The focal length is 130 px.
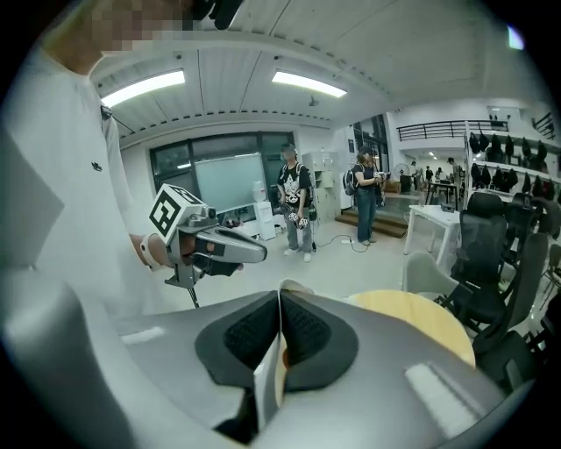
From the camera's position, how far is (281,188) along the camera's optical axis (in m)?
1.887

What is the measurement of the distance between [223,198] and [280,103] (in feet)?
8.218

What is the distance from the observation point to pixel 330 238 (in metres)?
2.615

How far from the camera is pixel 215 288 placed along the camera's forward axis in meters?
1.726

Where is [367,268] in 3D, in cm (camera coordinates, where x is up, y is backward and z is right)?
(-61.4, -160.2, 121.7)

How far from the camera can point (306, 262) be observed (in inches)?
79.41

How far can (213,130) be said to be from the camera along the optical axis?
2408 millimetres

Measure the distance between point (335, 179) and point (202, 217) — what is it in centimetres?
369.9

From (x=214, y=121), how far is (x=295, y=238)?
9.644 feet

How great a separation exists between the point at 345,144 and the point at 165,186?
5.059 metres

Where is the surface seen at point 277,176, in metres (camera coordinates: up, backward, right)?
(1.294, -3.429, -0.081)

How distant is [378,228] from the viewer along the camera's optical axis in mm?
2412

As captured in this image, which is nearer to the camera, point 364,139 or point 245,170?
point 245,170

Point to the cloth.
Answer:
(267, 376)

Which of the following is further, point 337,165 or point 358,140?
point 358,140

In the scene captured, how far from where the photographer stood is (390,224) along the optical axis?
7.801ft

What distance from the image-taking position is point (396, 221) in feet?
7.596

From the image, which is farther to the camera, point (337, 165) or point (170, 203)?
point (337, 165)
